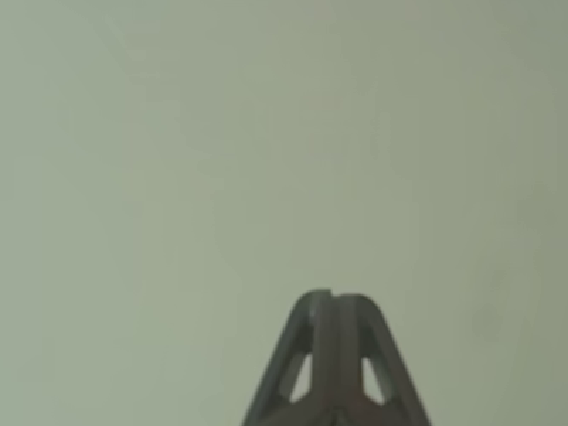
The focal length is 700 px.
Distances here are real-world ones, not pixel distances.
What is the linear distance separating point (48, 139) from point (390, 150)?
1.226 ft

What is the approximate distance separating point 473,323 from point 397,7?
406 mm

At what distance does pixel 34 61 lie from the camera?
0.737 m

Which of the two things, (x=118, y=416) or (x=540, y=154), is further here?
(x=118, y=416)

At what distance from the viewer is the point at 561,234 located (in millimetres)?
827

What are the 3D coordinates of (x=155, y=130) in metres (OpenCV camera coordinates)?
(-0.139, -0.087, 0.769)

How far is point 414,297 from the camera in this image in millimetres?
860

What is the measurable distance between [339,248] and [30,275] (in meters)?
0.369

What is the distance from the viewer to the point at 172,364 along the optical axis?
89.5 centimetres

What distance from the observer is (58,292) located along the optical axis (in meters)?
0.846

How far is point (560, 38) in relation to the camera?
0.731m

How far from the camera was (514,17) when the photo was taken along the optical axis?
28.44 inches

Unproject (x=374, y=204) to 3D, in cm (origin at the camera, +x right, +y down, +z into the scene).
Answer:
(10.6, -0.8, 80.8)

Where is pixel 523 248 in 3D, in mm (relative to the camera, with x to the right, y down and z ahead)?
(291, 44, 833)

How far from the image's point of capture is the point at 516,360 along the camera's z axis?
2.963 feet

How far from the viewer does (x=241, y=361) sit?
89.5cm

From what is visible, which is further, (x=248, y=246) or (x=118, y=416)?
(x=118, y=416)

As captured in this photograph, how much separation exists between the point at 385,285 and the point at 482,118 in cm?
23.1

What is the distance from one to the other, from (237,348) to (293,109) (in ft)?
1.048

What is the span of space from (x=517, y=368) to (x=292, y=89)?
482mm
